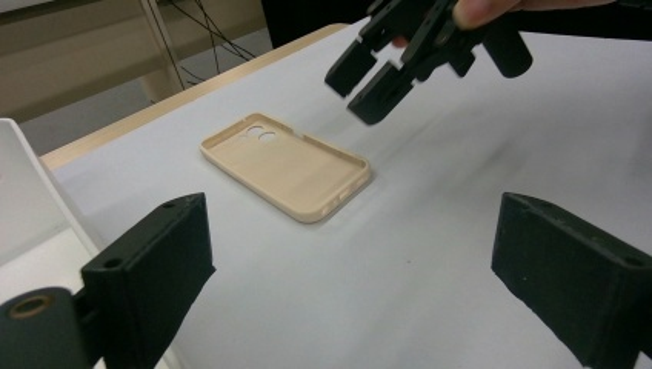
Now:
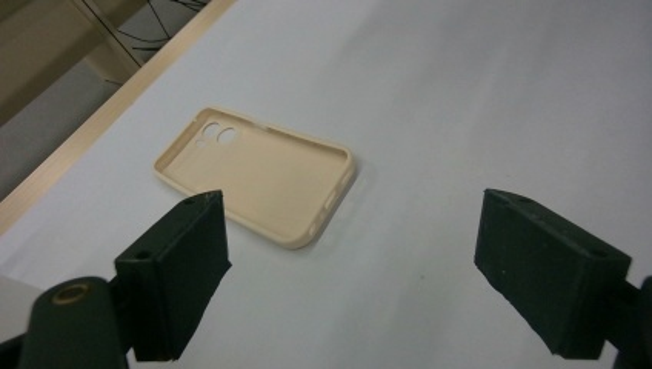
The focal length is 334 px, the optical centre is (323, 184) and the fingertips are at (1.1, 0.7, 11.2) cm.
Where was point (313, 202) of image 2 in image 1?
[329, 191]
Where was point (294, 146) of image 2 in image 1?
[322, 153]
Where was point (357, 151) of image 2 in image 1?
[374, 165]
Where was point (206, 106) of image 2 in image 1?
[257, 112]
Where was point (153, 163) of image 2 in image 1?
[201, 142]
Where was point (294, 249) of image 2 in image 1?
[304, 223]
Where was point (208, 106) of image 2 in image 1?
[258, 112]
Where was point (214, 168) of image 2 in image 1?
[251, 156]
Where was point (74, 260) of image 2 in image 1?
[109, 200]
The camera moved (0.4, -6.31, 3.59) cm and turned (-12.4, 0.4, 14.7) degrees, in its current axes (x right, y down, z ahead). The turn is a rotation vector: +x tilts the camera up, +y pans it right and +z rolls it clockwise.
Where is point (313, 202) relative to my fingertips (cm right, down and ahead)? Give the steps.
In image 1: (329, 191)
Lens distortion: small
Corrected for the turn = (329, 191) rotated by (12.4, -0.4, -14.7) degrees = (319, 117)
Shift in y = 117 - 202 = -85 px
Pixels from centre = 117 - 184 = -67 px
Depth = (focal length * move down - pixels from centre * move ahead) / shift = (334 * (-6.31) - (-67) * 3.59) / (-85) = (-2107.54 - (-240.53)) / (-85) = -1867.01 / (-85) = 22.0 cm
Right of the camera = (x - centre x) * depth / focal length = (313 - 323) * 22.0 / 334 = -0.7 cm
Down from the camera = (y - centre y) * depth / focal length = (202 - 184) * 22.0 / 334 = 1.2 cm
Offset = (right, down, depth) - fingertips = (-0.7, 1.2, 22.0) - (1.1, 0.7, 11.2) = (-1.8, 0.5, 10.8) cm
Would the fingertips close on that exact spot? no
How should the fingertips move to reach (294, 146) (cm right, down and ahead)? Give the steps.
In image 1: (322, 153)
Lens distortion: small
Corrected for the turn = (322, 153) rotated by (12.4, -0.4, -14.7) degrees = (302, 80)
Shift in y = 80 - 146 = -66 px
Pixels from centre = 80 - 184 = -104 px
Depth = (focal length * move down - pixels from centre * move ahead) / shift = (334 * (-6.31) - (-104) * 3.59) / (-66) = (-2107.54 - (-373.36)) / (-66) = -1734.18 / (-66) = 26.3 cm
Right of the camera = (x - centre x) * depth / focal length = (294 - 323) * 26.3 / 334 = -2.3 cm
Down from the camera = (y - centre y) * depth / focal length = (146 - 184) * 26.3 / 334 = -3.0 cm
Offset = (right, down, depth) - fingertips = (-2.3, -3.0, 26.3) - (1.1, 0.7, 11.2) = (-3.4, -3.7, 15.1) cm
Would the fingertips close on that exact spot? no
